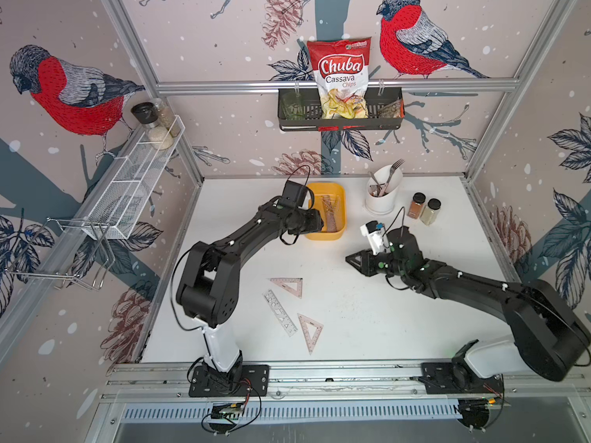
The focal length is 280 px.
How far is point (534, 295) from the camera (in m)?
0.488
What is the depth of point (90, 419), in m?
0.703
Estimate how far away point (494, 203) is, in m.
1.112
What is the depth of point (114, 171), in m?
0.750
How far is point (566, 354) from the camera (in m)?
0.430
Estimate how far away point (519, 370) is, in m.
0.512
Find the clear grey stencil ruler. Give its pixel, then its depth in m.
(330, 323), 0.846 m
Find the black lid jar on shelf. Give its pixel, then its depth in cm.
(147, 113), 78.8 cm
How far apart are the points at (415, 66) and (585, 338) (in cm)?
83.2
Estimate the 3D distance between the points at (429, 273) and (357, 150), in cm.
67.9
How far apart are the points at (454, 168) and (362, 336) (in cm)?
82.6
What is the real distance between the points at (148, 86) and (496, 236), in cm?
134.3
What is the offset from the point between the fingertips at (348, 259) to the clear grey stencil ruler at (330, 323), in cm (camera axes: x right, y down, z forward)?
-5.2, 19.0, -0.6
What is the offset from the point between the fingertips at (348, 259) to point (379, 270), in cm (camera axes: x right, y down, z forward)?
7.4, 1.0, -9.3
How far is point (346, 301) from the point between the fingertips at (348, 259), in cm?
14.3
